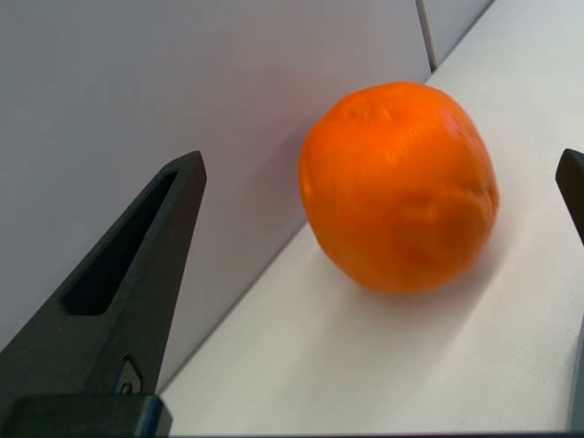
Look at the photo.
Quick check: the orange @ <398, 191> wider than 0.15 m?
No.
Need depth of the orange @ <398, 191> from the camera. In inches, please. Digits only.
6.1
